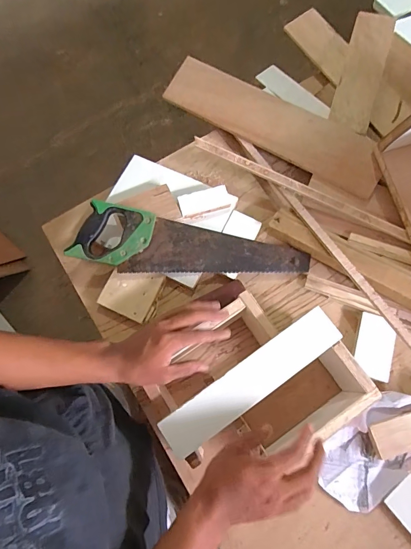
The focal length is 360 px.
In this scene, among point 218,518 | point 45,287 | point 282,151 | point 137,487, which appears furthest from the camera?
point 45,287

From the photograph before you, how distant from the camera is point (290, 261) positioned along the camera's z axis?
2.257ft

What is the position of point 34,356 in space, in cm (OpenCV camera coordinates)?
(-21.3, 10.2, 44.8)

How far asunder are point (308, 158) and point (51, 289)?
1174mm

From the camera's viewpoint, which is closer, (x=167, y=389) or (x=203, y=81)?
(x=167, y=389)

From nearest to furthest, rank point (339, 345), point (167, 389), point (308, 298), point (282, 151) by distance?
point (339, 345), point (167, 389), point (308, 298), point (282, 151)

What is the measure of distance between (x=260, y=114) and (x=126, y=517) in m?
0.741

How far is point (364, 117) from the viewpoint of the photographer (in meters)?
0.759

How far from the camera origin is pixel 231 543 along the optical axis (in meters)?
0.561

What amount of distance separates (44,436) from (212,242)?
16.95 inches

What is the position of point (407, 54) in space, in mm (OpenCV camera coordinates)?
(481, -522, 858)

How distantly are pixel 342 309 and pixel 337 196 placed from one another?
0.229 metres

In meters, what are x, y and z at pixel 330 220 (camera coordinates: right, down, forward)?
(0.248, -0.107, 0.718)

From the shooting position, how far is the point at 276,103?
776 mm

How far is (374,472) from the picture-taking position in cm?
59.6

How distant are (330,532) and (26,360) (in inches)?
20.92

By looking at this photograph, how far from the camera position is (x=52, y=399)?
1.456 feet

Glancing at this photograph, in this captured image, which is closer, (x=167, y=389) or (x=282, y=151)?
(x=167, y=389)

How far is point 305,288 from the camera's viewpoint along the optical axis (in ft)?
2.269

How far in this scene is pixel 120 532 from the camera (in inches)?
15.94

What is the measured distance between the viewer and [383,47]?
31.59 inches

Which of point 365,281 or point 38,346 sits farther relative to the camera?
point 365,281

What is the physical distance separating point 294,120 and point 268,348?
0.504 metres
